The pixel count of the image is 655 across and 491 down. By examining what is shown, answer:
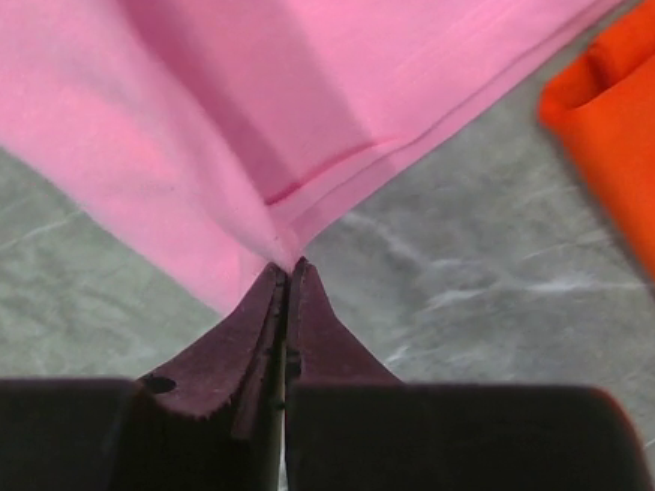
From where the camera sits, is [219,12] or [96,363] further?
[96,363]

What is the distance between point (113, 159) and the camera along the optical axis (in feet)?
0.61

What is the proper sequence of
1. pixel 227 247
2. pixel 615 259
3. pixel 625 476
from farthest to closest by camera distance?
pixel 615 259 → pixel 227 247 → pixel 625 476

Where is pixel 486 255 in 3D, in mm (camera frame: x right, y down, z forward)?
(59, 3, 222)

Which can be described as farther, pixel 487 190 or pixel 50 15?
pixel 487 190

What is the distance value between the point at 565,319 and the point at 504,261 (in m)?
0.04

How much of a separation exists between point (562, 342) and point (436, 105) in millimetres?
119

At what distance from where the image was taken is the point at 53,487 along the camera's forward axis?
0.03m

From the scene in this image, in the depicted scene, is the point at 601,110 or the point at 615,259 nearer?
the point at 601,110

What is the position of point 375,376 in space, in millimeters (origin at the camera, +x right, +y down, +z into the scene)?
(6, 17, 81)

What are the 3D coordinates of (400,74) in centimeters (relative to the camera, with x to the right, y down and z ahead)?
(2.3, -5.4, 18.3)

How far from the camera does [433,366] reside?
0.806 ft

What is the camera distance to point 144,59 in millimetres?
172

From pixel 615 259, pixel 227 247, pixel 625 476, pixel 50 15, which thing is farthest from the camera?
pixel 615 259

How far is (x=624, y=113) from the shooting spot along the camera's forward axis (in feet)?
0.56

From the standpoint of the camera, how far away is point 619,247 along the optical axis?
0.23 m

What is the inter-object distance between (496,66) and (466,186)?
0.141ft

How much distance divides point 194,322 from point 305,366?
0.15 m

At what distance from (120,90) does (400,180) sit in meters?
0.10

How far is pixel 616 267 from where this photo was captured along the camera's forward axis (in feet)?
0.75

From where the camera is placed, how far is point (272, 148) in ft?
0.63

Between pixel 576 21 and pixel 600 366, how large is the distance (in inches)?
5.77

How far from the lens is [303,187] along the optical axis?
0.655ft
